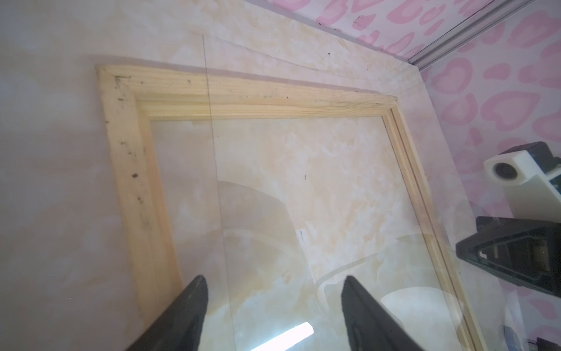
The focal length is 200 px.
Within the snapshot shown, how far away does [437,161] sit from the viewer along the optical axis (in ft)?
1.225

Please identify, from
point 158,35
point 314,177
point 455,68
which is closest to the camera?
point 158,35

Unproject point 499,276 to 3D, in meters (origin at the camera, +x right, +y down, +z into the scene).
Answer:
(0.243, 0.101, 0.212)

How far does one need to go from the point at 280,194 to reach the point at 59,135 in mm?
131

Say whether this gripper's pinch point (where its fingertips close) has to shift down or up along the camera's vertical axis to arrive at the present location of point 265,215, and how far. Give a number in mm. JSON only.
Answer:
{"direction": "up", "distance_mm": 23}

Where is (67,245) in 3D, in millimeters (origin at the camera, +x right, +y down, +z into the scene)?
(-93, 30, 89)

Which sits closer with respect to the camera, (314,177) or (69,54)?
(69,54)

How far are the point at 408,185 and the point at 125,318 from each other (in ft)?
1.062

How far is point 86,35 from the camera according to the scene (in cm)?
11.4

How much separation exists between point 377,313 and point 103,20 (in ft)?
0.658

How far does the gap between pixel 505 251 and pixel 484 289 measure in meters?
0.202

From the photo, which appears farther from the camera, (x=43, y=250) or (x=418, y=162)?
(x=418, y=162)

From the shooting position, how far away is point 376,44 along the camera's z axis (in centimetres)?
38.5

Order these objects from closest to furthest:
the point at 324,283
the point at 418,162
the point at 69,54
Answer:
the point at 69,54 → the point at 324,283 → the point at 418,162

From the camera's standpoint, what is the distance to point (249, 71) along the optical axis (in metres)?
0.174

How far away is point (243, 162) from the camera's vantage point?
5.84 inches

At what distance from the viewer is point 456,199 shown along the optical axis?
1.238 ft

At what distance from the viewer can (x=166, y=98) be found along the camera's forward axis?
116mm

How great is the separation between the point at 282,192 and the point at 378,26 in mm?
354

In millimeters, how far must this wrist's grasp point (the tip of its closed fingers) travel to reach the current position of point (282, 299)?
54

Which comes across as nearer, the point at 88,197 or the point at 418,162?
the point at 88,197

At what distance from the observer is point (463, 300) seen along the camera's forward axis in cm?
26.4

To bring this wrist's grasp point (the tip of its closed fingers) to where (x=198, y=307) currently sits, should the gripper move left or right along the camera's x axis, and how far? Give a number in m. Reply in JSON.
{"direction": "left", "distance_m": 0.031}

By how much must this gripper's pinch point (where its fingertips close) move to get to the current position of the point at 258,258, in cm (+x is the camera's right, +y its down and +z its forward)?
(-1.0, 0.3, 4.2)

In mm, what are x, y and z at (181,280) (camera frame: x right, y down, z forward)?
(-50, 54, 109)

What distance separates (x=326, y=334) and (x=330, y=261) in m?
0.049

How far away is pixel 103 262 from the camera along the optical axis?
0.310 ft
